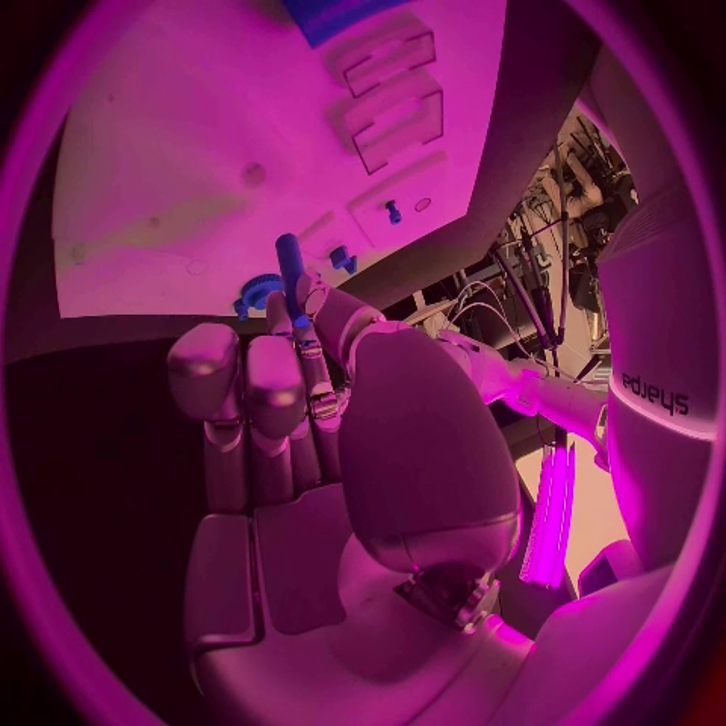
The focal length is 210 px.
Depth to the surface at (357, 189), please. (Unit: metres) About 0.172 m
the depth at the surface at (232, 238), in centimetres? About 15.4 cm
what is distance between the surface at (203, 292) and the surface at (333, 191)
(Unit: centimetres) About 17.5 cm
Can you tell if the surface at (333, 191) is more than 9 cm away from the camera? Yes
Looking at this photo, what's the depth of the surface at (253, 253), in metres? About 0.189 m
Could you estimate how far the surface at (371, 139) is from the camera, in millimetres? About 107 mm
